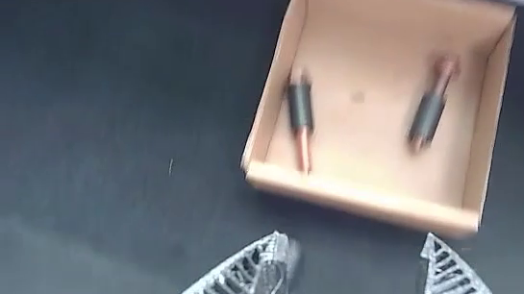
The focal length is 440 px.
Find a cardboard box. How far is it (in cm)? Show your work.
Pixel: (356, 197)
Edges: (270, 68), (496, 125)
Span in pixels = sqrt((496 - 270)^2 + (125 - 68)^2) = 233 px
Physical span: about 16.3 cm
Depth = focal length * physical span / span in pixels = 440 * 16.3 / 233 = 30.8 cm
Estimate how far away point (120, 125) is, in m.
0.344
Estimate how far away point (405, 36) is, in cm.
35.5
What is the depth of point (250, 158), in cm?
29.2
